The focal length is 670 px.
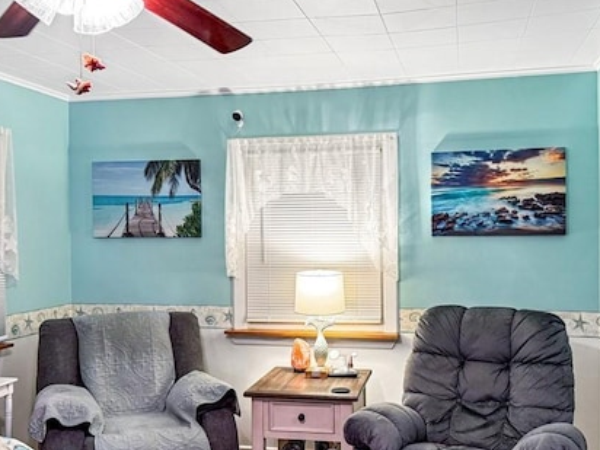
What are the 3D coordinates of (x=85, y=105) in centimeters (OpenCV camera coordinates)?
(-147, -81, 465)

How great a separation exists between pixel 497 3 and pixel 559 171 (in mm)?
1450

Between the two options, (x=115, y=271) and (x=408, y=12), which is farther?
(x=115, y=271)

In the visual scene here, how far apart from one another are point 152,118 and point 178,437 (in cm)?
219

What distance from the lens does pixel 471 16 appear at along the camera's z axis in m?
2.96

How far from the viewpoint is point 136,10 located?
5.86 ft

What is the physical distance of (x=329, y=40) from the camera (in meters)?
3.27

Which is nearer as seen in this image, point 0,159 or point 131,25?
point 131,25

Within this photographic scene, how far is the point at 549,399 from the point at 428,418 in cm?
58

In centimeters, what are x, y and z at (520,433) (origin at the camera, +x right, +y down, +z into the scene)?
(103, 97, 306)

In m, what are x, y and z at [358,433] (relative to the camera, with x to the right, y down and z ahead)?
(0.26, 0.91, 2.88)

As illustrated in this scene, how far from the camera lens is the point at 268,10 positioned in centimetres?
283

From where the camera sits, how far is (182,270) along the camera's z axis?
14.8 feet

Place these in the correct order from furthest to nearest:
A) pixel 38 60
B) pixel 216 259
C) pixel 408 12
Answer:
1. pixel 216 259
2. pixel 38 60
3. pixel 408 12

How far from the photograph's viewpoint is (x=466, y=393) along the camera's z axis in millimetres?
3258

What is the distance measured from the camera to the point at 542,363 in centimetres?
314

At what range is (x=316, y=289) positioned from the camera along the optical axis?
385 centimetres

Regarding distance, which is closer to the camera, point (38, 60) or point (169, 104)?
point (38, 60)

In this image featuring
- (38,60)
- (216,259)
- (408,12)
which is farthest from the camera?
(216,259)

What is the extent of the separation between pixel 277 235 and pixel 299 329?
2.06 feet

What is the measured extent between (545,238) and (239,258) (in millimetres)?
1895

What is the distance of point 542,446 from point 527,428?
0.49 m

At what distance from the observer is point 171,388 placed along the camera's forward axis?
151 inches
